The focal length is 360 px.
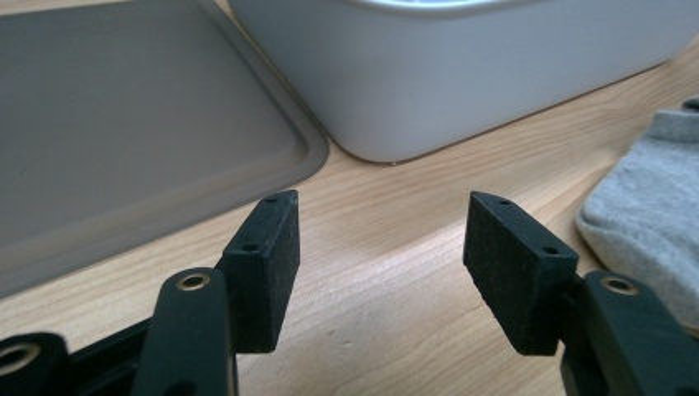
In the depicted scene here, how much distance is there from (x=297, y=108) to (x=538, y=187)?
13.4 cm

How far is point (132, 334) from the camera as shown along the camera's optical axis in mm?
61

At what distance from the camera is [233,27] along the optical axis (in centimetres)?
25.9

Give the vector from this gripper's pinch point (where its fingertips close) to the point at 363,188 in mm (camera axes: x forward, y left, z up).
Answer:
(55, 3, 12)

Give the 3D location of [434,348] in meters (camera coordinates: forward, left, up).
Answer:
(0.124, -0.029, -0.052)

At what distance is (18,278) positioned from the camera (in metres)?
0.129

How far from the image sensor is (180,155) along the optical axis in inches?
6.82

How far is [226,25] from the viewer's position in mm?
259

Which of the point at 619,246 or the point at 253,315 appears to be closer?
the point at 253,315

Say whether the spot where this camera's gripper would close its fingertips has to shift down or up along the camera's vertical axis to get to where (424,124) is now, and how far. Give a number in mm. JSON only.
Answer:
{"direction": "up", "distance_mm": 41}

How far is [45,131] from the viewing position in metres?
0.177

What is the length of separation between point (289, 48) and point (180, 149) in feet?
0.247

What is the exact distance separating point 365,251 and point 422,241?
2.5 cm

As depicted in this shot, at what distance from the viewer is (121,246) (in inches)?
5.53

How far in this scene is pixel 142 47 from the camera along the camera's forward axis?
0.760 feet

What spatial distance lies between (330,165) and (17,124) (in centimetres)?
15.9

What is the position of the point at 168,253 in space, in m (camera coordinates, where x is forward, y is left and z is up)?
(0.140, 0.071, -0.022)

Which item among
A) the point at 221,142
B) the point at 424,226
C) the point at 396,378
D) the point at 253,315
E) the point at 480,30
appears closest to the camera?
the point at 253,315

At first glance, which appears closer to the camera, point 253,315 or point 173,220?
point 253,315

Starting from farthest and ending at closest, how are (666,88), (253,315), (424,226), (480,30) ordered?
(666,88) → (424,226) → (480,30) → (253,315)

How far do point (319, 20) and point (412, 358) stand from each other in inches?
5.18

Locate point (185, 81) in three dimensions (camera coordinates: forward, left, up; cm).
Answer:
(21.1, 9.7, 6.9)

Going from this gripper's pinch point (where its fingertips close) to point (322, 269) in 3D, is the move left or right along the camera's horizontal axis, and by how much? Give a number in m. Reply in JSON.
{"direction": "left", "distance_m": 0.020}

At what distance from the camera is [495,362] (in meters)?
0.122

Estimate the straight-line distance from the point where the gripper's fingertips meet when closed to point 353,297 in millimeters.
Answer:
37

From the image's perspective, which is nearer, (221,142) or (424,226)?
(424,226)

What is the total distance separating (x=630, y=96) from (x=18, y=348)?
31.4cm
